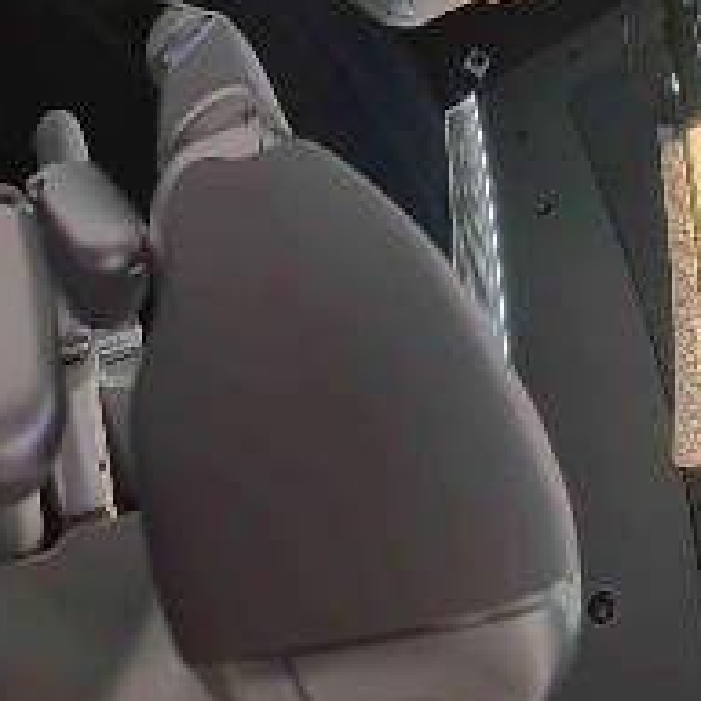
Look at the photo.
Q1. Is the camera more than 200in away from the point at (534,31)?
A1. No.

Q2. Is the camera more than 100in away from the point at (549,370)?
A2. No.

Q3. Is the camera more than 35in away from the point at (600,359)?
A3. Yes.

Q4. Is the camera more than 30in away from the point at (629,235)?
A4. Yes.

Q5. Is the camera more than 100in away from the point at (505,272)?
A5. No.

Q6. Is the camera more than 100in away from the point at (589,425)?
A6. No.

